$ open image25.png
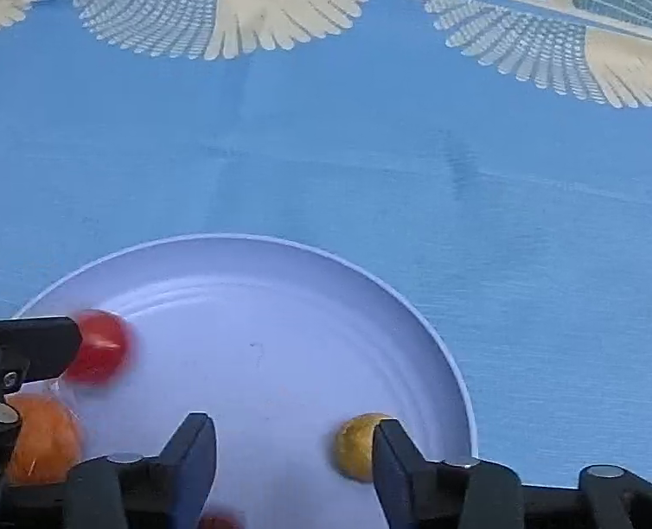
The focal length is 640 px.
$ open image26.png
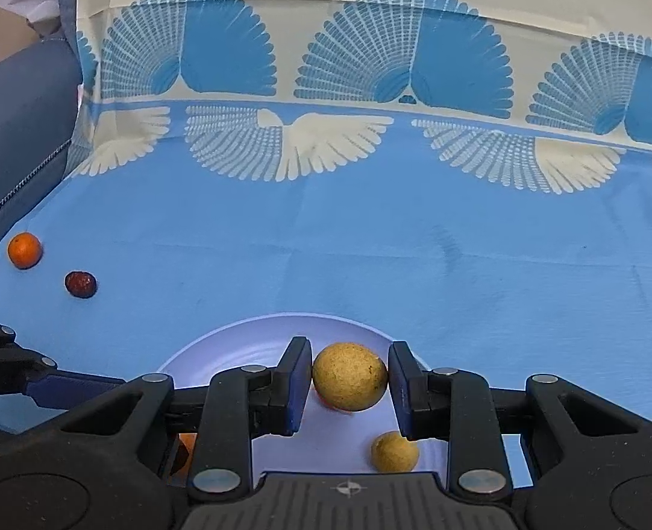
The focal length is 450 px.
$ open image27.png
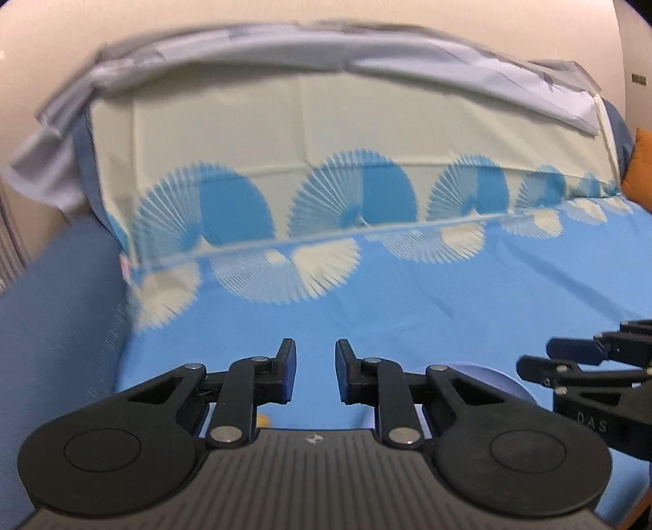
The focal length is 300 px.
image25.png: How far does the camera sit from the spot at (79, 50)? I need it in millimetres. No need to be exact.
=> 470
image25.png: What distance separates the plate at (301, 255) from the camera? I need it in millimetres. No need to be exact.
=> 293
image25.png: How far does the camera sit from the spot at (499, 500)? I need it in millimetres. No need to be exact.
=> 85
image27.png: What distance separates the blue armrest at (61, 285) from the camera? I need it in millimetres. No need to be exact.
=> 306
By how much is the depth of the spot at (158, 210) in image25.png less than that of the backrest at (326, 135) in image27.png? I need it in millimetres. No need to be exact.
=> 183
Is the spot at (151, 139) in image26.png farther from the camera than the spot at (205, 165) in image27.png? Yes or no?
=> yes
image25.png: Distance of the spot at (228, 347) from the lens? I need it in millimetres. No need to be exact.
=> 281
